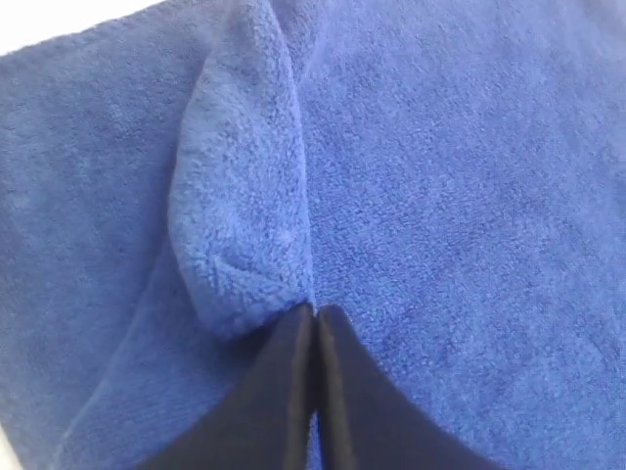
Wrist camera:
**Question:** What distance is the surface at (340, 120) from the camera at in centimeters?
**Answer:** 17.0cm

**Question:** Check if the surface at (362, 366) is closer to camera than the surface at (563, 254). Yes or no?
**Answer:** yes

**Question:** Compute the norm of the vector from the surface at (563, 254) to the surface at (362, 366). [centimeters]
**Answer:** 11.9cm

**Question:** So how far away from us is the surface at (345, 129) in this picture in centimeters?
**Answer:** 17.0cm

**Question:** Which of the surface at (315, 342) and the surface at (63, 258) is the camera farther from?
**Answer:** the surface at (63, 258)

**Question:** If I'm looking through this camera, how far away is the surface at (468, 268) in centimeters?
**Answer:** 16.4cm

